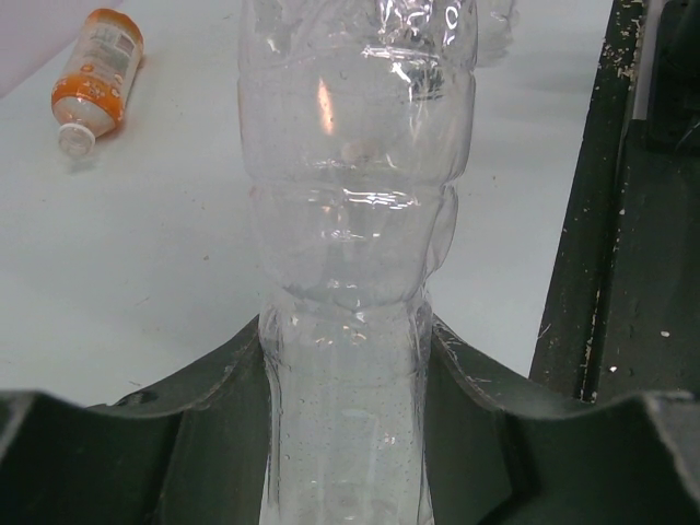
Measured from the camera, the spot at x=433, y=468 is 107 millimeters away.
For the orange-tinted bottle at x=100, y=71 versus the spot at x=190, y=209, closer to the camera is the spot at x=190, y=209.
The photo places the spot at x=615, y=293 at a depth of 261 millimeters.
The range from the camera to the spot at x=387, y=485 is 130 millimeters.
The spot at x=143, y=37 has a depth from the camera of 585 millimeters.
